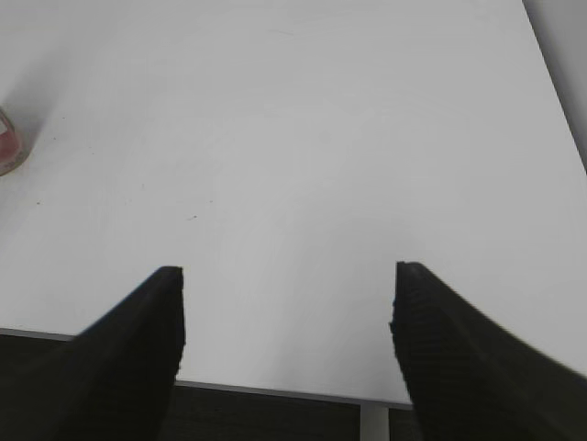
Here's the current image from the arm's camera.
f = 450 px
(1) Is the bottle left or right of the robot hand?
Solution: Left
(2) Along the approach direction, how far must the gripper still advance to reach the bottle? A rough figure will do.
Solution: 29 cm
